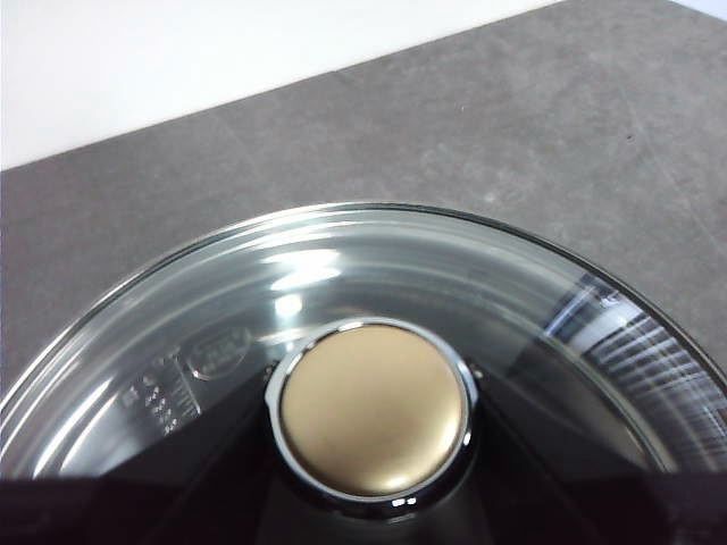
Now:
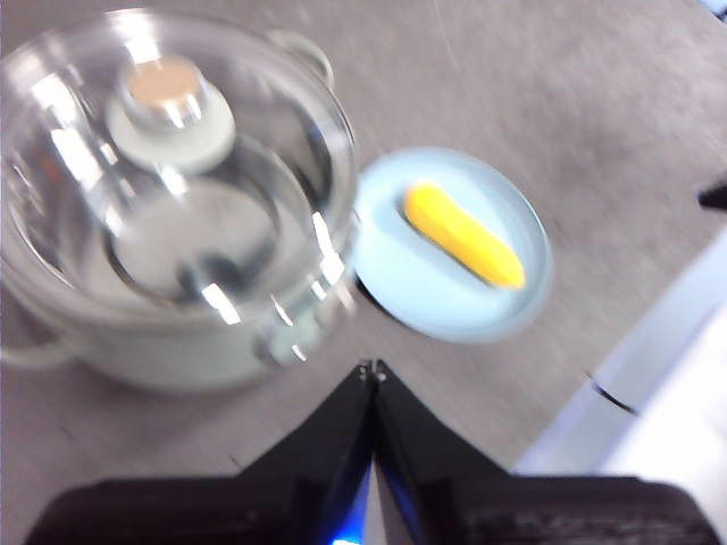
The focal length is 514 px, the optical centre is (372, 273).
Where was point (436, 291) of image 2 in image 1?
out of view
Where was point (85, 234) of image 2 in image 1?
out of view
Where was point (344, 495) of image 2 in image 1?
on the gripper
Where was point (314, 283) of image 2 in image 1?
out of view
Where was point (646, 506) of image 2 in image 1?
on the gripper
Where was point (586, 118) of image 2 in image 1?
out of view
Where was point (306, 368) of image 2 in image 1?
out of view
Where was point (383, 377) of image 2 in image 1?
on the gripper
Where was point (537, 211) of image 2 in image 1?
out of view
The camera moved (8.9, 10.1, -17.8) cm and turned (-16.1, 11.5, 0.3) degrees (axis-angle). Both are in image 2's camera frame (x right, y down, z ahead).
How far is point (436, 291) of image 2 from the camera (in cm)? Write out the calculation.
Same point in image 1: out of view, so can't triangulate
Depth ~ 47.9 cm
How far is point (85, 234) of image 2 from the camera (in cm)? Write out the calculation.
Same point in image 1: out of view, so can't triangulate
Depth ~ 37.7 cm
